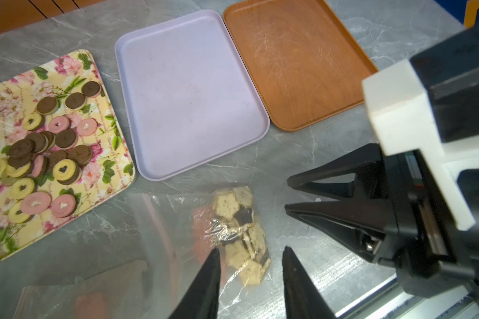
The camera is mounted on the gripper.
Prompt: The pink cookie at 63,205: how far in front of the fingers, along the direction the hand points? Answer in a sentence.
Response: The remaining forward travel before the fingers are even with the pink cookie at 63,205 is 140mm.

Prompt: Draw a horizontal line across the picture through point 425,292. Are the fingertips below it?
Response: No.

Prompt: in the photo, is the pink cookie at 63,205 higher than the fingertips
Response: Yes.

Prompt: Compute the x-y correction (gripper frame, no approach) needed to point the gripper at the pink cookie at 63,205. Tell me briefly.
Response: Move the gripper 274mm left and 91mm down.

